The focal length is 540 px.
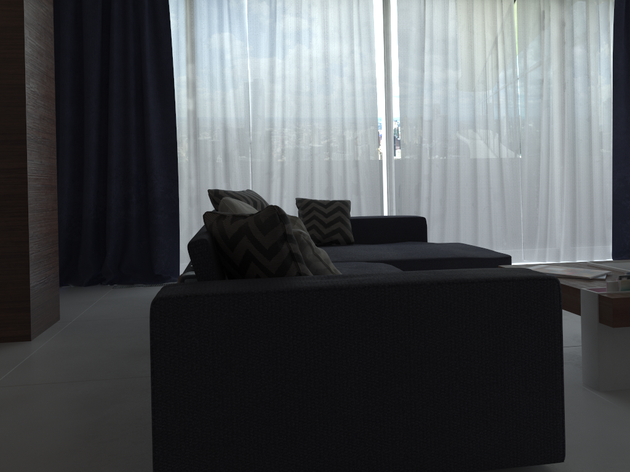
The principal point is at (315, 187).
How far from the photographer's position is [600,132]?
499cm

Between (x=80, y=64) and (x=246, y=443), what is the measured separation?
389 cm

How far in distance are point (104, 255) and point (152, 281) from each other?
0.44 m

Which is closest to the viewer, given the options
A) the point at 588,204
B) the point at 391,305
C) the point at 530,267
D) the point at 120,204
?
the point at 391,305

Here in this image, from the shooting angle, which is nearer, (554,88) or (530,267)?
(530,267)

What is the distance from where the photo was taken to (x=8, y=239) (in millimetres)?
2705

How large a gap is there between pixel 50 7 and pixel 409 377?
294 centimetres

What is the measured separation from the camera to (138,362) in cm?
233

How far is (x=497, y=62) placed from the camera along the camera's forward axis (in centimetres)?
480

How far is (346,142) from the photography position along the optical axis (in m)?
4.70

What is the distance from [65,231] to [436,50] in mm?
3453

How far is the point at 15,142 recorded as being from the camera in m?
2.71

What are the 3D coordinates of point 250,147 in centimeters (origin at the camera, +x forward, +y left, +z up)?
(457, 54, 33)

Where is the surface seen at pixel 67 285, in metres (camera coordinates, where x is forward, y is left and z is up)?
(4.29, 1.95, -0.77)

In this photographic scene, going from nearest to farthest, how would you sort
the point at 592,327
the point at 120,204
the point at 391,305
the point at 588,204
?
the point at 391,305 < the point at 592,327 < the point at 120,204 < the point at 588,204

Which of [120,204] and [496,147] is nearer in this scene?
[120,204]

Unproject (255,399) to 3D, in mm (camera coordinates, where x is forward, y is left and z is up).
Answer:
(1247, 136, -488)

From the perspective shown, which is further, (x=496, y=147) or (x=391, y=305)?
(x=496, y=147)

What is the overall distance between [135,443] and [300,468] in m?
0.59

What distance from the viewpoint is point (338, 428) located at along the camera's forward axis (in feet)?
4.18

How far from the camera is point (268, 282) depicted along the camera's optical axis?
1312mm

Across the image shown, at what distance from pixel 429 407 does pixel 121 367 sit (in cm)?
147

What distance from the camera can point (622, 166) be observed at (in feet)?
16.4
